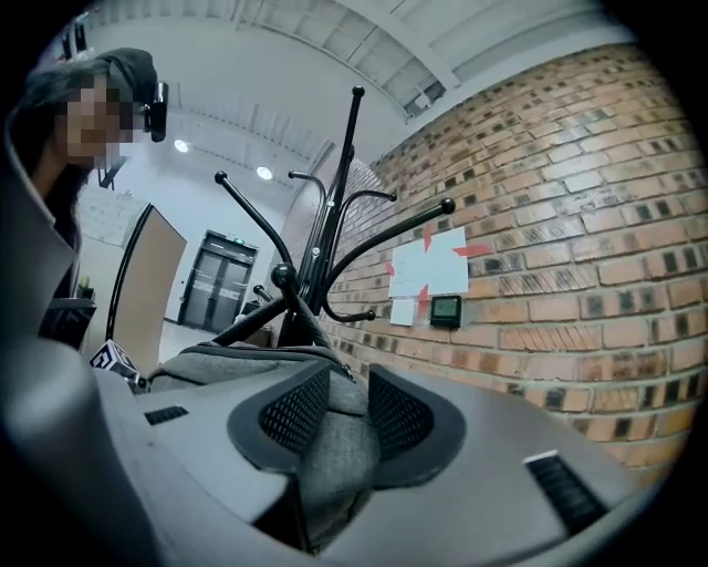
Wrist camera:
Please compute the straight-line distance between pixel <430, 287> and pixel <420, 277>.
[1] 3cm
[2] 10cm
[3] 5cm
[4] 2cm
3
Please compute the straight-line distance between pixel <253, 269> and pixel <278, 160>.
[1] 337cm
[2] 81cm
[3] 689cm
[4] 165cm
1
Please compute the straight-line distance between pixel <293, 152> and pixel <491, 171>.
[1] 897cm
[2] 525cm
[3] 1532cm
2
How far away from the viewer does pixel <430, 287> sit?
[1] 50cm
[2] 32cm
1
Looking at this photo, what's the depth of pixel <239, 229>?
[1] 2602cm
[2] 1430cm
[3] 786cm
[4] 432cm
4
In terms of depth, which comes first from the camera: pixel <491, 171> or pixel <293, 152>?
[1] pixel <293, 152>
[2] pixel <491, 171>
2
How far away from the viewer does pixel <278, 160> sit?
[1] 416cm
[2] 170cm
[3] 266cm
[4] 108cm
1
